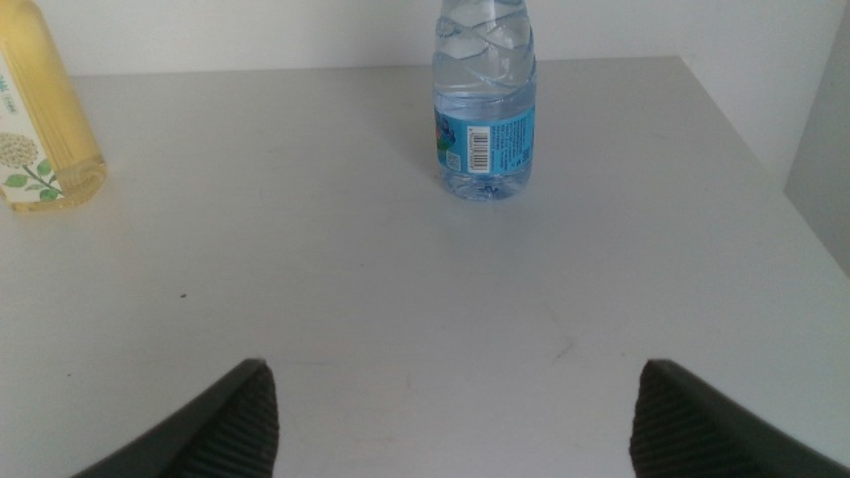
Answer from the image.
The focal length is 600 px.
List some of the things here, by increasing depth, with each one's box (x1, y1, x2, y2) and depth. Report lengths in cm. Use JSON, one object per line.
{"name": "clear plastic water bottle", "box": [432, 0, 537, 200], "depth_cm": 35.8}
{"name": "yellow bottle", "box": [0, 0, 106, 211], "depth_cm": 41.1}

